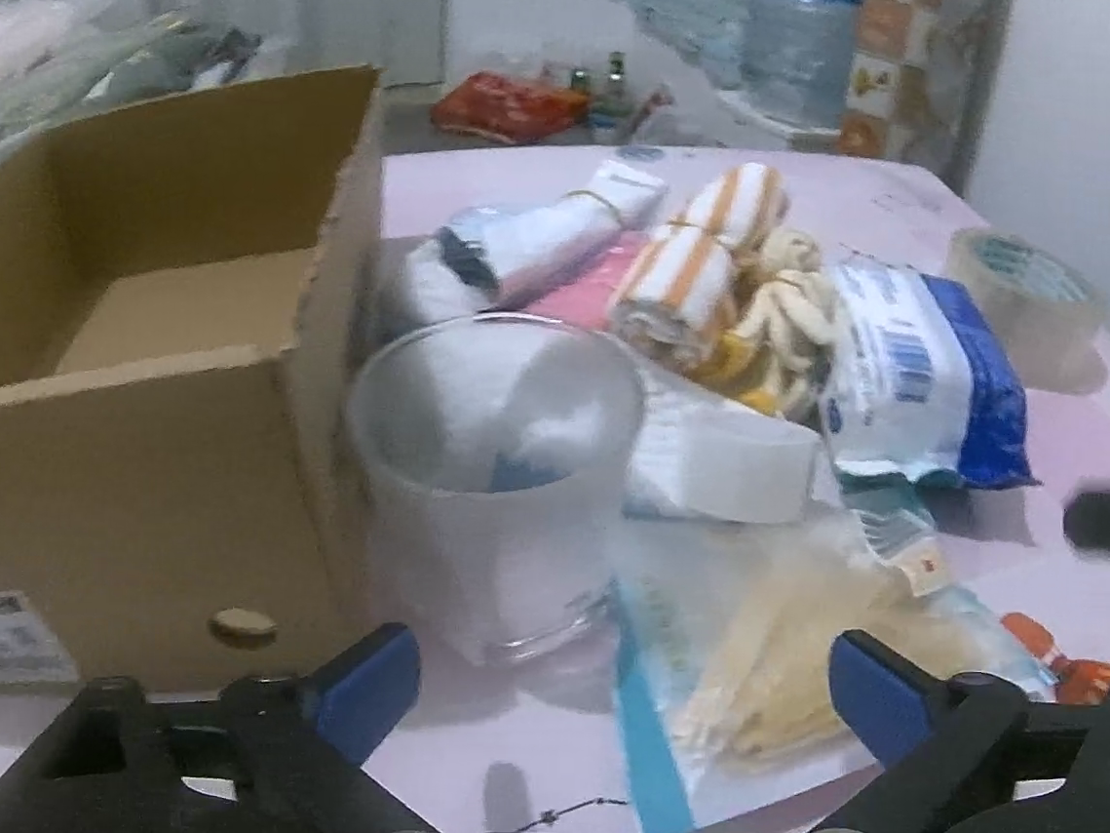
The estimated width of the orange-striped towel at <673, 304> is 42 millimeters.
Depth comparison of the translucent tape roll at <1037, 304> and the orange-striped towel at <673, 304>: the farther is the translucent tape roll.
